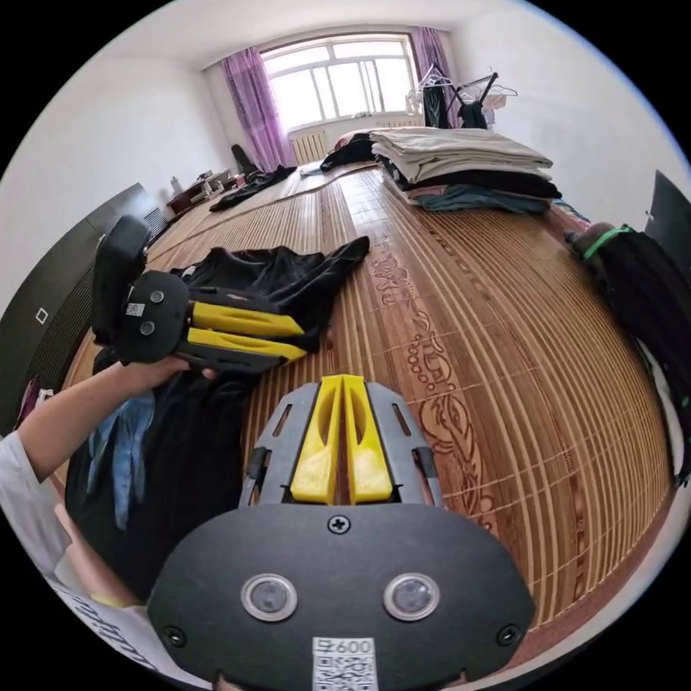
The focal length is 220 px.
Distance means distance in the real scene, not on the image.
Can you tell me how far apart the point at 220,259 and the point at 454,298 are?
480 millimetres

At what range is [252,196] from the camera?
0.825 meters

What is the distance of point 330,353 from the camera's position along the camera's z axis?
0.214 metres

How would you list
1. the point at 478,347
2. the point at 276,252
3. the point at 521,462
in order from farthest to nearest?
the point at 276,252 → the point at 478,347 → the point at 521,462

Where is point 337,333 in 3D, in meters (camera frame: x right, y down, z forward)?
(-0.009, -0.012, 0.228)

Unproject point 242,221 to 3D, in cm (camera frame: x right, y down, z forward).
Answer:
(-33.6, -40.9, 59.6)

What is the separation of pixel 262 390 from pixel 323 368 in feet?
0.231

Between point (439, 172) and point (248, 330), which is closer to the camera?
point (248, 330)

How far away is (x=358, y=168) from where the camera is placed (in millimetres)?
593

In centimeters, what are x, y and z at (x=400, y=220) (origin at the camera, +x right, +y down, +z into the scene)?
(9.6, -21.8, 33.6)

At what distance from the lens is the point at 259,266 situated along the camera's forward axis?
1.217ft

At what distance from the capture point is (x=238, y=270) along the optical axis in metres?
0.381

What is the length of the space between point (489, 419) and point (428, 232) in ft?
0.933

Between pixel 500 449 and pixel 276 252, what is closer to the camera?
pixel 500 449

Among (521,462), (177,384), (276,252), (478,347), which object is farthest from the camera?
(276,252)

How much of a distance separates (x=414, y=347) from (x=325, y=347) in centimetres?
8.8

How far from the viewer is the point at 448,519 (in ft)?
0.126

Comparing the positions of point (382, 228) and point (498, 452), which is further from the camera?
point (382, 228)

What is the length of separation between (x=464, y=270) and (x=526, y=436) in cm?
19.4

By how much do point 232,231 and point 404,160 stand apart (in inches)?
20.61

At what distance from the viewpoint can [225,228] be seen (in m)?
0.599

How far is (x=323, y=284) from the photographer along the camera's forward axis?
0.815 ft

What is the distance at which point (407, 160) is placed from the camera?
292mm
